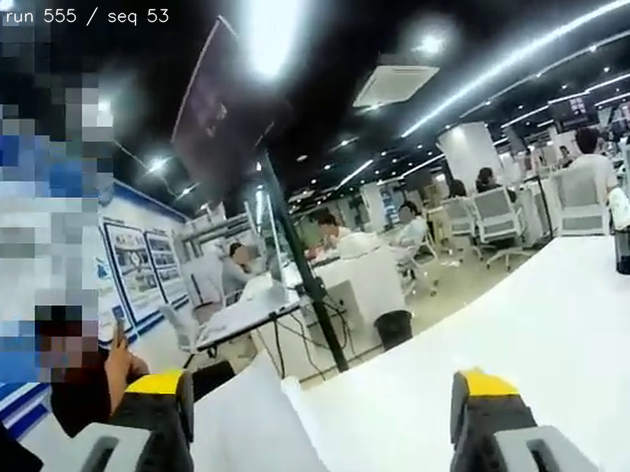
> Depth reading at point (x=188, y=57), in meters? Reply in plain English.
Estimated at 1.67 m.
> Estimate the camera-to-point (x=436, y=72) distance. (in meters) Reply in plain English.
It's roughly 2.45 m from the lens.
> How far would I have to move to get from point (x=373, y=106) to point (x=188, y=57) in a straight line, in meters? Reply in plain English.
Somewhere around 2.36 m.
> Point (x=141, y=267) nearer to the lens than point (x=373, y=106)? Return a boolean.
true
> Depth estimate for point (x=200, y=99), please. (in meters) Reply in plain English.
It's roughly 0.63 m from the lens.
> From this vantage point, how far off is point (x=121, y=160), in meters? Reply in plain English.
2.52 m, roughly.
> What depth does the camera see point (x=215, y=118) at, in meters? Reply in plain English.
Somewhere near 0.63 m.
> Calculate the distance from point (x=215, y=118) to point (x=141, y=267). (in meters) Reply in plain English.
Looks like 2.68 m.
